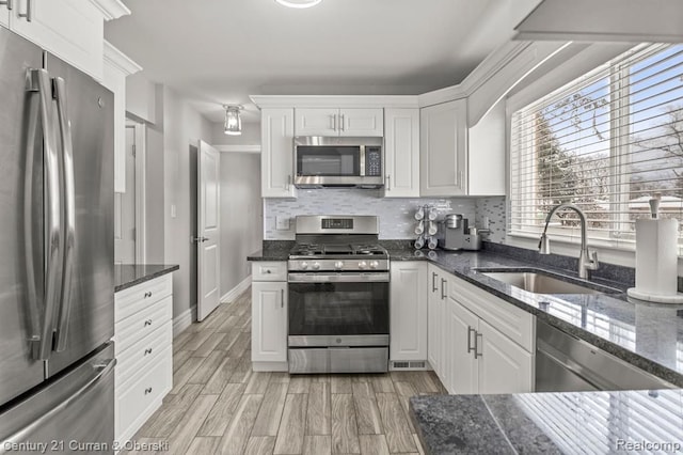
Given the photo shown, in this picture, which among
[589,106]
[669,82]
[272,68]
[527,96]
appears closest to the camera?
[669,82]

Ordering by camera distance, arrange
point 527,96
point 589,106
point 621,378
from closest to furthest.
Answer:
point 621,378 → point 589,106 → point 527,96

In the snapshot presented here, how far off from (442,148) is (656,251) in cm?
190

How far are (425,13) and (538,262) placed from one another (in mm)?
1717

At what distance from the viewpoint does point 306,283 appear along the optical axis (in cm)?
283

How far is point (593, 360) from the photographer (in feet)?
3.82

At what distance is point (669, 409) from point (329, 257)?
230 centimetres

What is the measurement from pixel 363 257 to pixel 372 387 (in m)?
0.92

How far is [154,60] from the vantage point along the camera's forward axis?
118 inches

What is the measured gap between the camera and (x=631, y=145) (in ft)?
5.90

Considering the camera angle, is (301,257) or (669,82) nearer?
(669,82)

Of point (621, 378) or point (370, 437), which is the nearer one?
point (621, 378)

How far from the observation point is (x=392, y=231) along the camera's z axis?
3.50m

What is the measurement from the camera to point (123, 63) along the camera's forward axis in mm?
2189

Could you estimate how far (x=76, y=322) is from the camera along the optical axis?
130 cm

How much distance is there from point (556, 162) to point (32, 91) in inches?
102

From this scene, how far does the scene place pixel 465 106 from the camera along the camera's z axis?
9.66 feet

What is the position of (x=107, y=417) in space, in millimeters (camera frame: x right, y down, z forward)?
(-943, 762, 1521)

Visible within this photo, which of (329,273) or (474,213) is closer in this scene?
(329,273)

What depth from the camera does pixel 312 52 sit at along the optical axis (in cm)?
282

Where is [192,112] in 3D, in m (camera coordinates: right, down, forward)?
(-1.69, -1.31, 4.30)

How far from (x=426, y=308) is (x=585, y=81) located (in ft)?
5.87

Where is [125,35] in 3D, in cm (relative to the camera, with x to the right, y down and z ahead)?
(-148, -131, 258)
